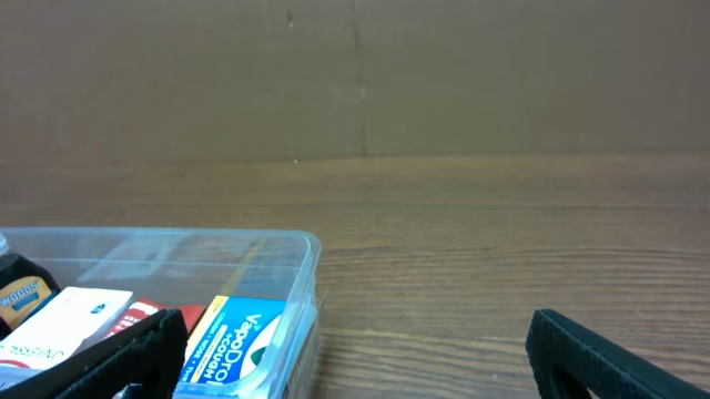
**Which direction, left or right, aligns the end effector with the container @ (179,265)?**
Left, no doubt.

**gripper pushed 0.089m where it points... still short of the container? (yes/no)**
Yes.

